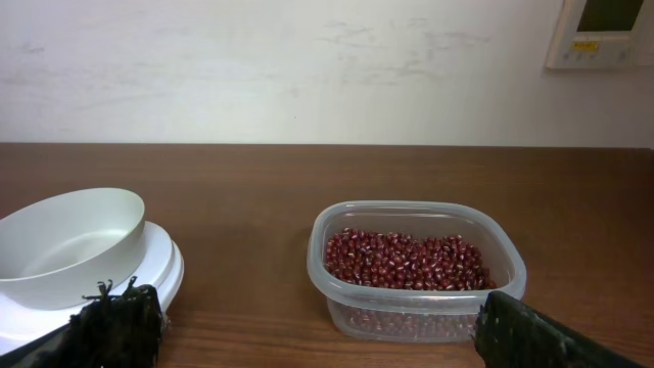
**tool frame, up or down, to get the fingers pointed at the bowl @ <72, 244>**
down

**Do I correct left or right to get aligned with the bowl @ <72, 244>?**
left

